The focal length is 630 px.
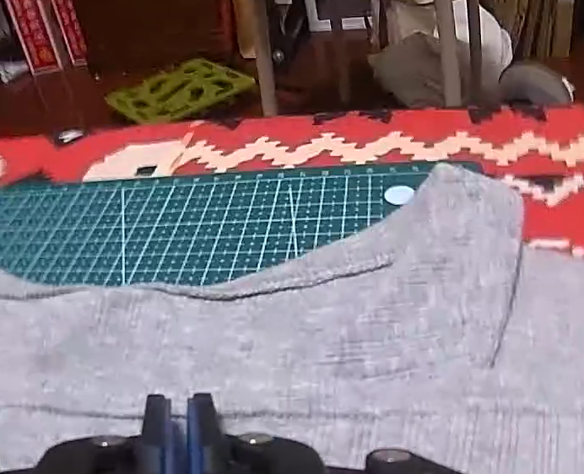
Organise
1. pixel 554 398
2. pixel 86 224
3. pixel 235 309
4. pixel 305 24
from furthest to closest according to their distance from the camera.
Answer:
pixel 305 24 → pixel 86 224 → pixel 235 309 → pixel 554 398

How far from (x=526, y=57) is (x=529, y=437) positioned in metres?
1.58

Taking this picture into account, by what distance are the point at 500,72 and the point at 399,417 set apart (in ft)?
4.24

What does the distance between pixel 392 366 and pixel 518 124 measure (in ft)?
0.58

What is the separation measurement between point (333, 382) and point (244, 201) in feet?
0.40

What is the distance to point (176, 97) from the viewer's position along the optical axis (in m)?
1.46

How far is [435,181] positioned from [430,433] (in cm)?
9.7

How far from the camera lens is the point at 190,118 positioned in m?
1.49

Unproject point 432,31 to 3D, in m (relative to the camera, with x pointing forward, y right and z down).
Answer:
(1.538, 0.377, -0.525)

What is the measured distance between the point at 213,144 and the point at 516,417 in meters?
0.22

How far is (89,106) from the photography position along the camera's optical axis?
1.68 m

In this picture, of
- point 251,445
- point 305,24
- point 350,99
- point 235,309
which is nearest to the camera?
point 251,445

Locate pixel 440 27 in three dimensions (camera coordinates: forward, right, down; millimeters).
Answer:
(927, 242, -324)

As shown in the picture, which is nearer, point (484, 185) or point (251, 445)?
point (251, 445)

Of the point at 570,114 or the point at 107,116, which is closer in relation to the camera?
the point at 570,114

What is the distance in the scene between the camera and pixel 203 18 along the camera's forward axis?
170.8cm

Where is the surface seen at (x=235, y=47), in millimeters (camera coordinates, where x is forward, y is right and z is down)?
(1725, -150, -539)

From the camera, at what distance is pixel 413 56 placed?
1400mm

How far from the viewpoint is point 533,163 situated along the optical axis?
0.891 ft

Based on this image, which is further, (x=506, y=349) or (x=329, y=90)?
(x=329, y=90)

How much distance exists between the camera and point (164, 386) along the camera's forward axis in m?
0.18

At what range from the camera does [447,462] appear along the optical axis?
5.83 inches

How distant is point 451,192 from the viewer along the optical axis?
0.713 ft
